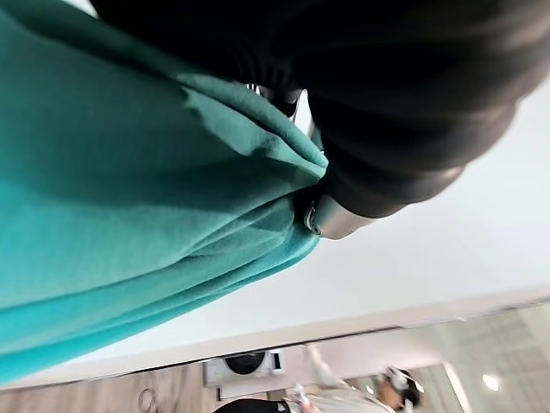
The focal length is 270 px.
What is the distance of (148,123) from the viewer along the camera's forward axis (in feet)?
0.253

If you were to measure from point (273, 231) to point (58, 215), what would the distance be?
61 millimetres

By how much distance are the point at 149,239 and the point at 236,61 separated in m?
0.054

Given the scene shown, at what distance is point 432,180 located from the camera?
6.5 cm

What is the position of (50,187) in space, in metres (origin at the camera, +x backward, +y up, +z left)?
(-0.069, 0.005, 0.056)

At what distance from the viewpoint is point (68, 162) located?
2.79 inches

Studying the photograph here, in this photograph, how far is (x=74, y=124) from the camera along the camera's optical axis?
2.74 inches

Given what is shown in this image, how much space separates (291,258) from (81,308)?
2.89 inches

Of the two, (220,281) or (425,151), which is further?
(220,281)

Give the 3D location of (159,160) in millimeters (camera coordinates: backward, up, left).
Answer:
(-82, 14, 34)

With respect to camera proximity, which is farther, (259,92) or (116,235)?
(259,92)

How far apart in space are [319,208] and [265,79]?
4.3cm

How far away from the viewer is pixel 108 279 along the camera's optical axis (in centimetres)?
7.6

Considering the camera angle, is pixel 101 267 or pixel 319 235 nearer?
pixel 101 267

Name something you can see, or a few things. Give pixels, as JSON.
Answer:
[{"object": "teal cloth", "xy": [128, 206]}]

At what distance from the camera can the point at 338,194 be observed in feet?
0.272

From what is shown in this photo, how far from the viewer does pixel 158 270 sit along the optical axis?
0.088 meters

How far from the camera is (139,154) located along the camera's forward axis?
3.11 inches
